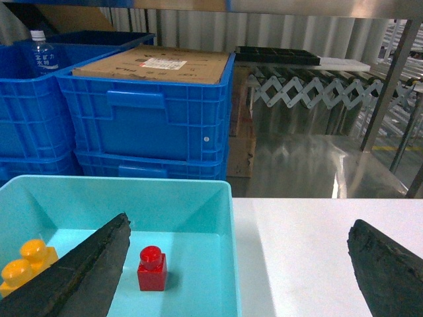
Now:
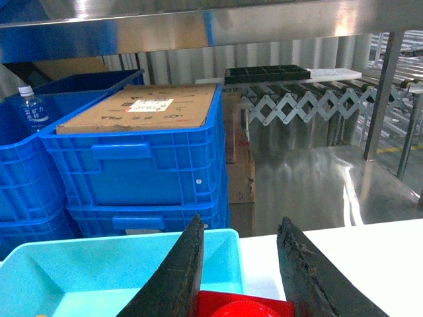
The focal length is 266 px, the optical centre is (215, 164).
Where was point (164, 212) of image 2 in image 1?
[169, 165]
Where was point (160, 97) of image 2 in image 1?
[173, 58]
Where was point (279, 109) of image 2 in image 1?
[284, 92]
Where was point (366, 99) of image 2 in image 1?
[371, 92]
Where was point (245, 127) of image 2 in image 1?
[249, 105]
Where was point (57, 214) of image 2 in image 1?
[64, 157]
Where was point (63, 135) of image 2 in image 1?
[79, 77]
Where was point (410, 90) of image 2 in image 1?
[414, 89]
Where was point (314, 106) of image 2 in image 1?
[320, 93]
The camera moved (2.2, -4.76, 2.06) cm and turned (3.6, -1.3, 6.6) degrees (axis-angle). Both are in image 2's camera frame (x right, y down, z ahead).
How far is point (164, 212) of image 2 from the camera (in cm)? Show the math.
Match in image 1: (169, 165)
Lens distortion: small
Corrected for the turn = (169, 165) rotated by (-3.6, 1.3, -6.6) degrees = (176, 187)
Disparity in y = 187 − 212 = -25 px
Pixels from centre = 187 − 164 = 23 px
Depth = (focal length × move down − pixels from centre × move ahead) ÷ disparity = (266 × (-4.76) − 23 × 2.06) ÷ (-25) = (-1266.16 − 47.38) ÷ (-25) = -1313.54 ÷ (-25) = 52.5 cm
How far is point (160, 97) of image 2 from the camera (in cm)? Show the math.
Match in image 1: (173, 58)
Lens distortion: small
Corrected for the turn = (173, 58) rotated by (-3.6, 1.3, -6.6) degrees = (169, 82)
Disparity in y = 82 − 97 = -15 px
Pixels from centre = 82 − 164 = -82 px
Depth = (focal length × move down − pixels from centre × move ahead) ÷ disparity = (266 × (-4.76) − (-82) × 2.06) ÷ (-15) = (-1266.16 − (-168.92)) ÷ (-15) = -1097.24 ÷ (-15) = 73.1 cm
